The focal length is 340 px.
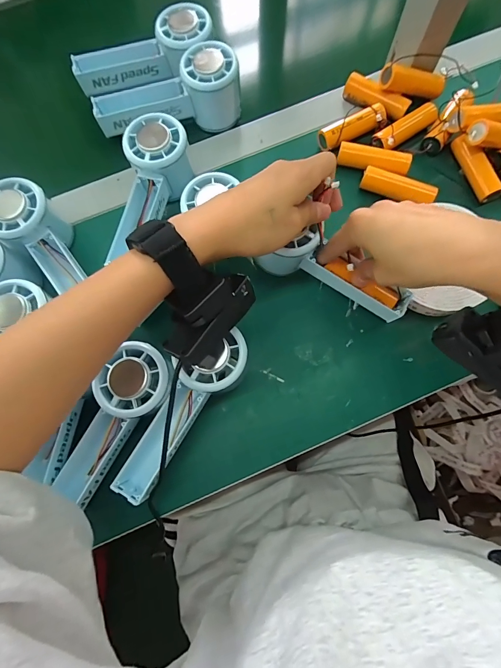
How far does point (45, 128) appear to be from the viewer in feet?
2.466

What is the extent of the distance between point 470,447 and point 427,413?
0.334ft

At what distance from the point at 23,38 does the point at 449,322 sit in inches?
34.56

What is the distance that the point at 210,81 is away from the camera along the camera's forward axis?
32.9 centimetres

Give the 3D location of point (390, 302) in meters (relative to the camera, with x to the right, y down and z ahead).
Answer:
(0.124, -0.028, 0.301)

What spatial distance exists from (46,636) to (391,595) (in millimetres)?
180

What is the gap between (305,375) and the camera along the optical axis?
1.024 ft

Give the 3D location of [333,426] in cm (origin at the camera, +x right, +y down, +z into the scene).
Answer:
(7.3, 8.2, 30.1)

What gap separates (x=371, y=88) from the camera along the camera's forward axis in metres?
0.356

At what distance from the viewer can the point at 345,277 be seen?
0.977 ft

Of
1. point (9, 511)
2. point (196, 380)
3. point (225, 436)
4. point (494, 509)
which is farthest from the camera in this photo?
point (494, 509)

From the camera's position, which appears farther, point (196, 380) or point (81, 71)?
point (81, 71)

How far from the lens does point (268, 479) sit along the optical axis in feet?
1.437

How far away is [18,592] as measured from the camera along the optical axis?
0.480 feet

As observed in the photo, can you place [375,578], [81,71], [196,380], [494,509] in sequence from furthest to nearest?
[494,509], [81,71], [196,380], [375,578]

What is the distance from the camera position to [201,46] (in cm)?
33.8

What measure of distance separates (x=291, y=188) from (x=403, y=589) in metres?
0.251

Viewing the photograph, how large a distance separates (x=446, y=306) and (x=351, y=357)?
0.307 feet

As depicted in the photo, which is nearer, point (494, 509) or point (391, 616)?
point (391, 616)

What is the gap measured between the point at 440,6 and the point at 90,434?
18.77 inches

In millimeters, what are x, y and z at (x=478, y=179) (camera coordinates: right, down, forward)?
(227, -154, 337)

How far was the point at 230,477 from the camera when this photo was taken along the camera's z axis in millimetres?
296

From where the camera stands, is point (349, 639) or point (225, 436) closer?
point (349, 639)
